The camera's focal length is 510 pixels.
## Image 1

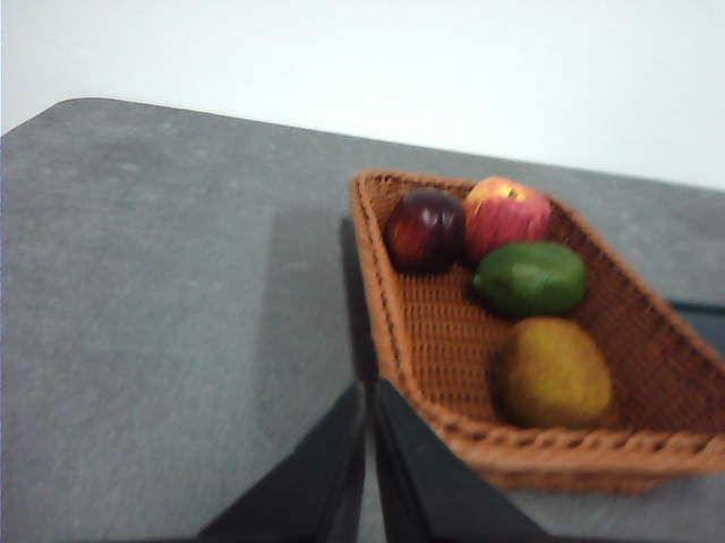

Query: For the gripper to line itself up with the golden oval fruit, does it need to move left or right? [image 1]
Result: right
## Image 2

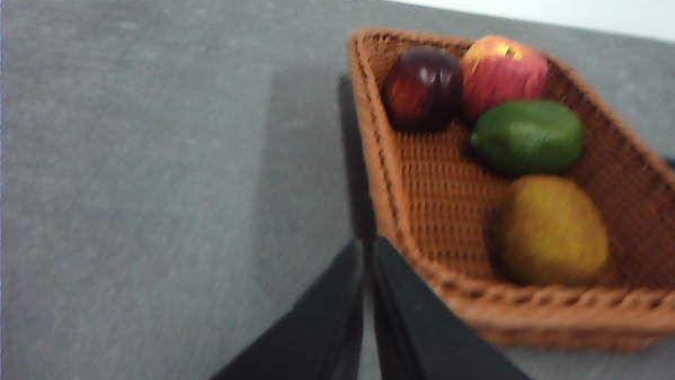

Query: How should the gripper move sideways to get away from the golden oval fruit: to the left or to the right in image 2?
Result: left
